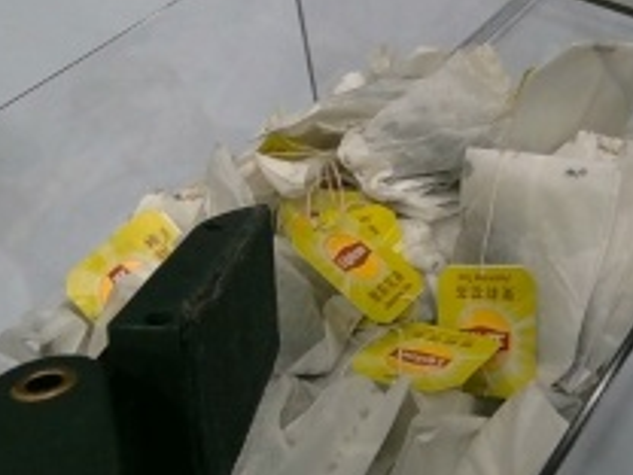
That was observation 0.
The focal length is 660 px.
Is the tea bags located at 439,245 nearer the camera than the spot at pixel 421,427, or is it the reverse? spot at pixel 421,427
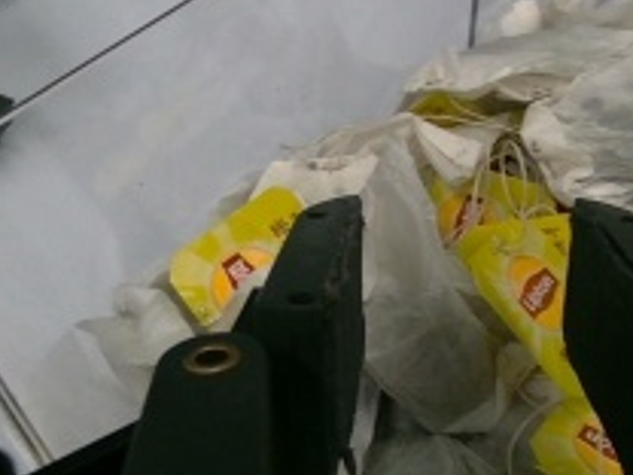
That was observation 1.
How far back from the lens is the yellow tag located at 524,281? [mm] 124
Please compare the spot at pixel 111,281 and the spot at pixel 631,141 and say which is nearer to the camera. spot at pixel 631,141
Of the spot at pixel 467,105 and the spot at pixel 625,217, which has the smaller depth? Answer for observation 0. spot at pixel 625,217
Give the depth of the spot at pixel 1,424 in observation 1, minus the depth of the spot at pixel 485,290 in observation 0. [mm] 30
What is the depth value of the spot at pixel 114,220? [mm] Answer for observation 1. 227
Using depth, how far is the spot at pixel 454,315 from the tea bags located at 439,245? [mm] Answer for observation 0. 22
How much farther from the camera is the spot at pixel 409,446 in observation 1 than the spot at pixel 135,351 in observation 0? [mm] 54
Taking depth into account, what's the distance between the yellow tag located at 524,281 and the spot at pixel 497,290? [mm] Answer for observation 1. 7
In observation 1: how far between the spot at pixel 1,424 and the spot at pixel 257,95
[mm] 131
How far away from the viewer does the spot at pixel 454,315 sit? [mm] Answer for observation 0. 169
